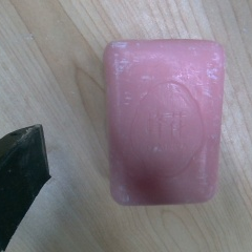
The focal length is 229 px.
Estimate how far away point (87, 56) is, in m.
0.12
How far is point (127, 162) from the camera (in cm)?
9.9
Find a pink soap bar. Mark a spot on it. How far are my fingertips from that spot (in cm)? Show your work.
Where the fingertips would meet: at (161, 139), depth ≈ 11.2 cm
Pink soap bar: at (163, 121), depth ≈ 9.7 cm
Forward = object depth - fingertip depth = 9.7 - 11.2 = -1.5 cm
Right of the fingertips ≈ 0.0 cm
Down from the fingertips ≈ -0.8 cm
Total distance = √(forward² + right² + down²) = √((-1.5)² + 0.0² + (-0.8)²) = 1.7 cm
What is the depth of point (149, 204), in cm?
10.5
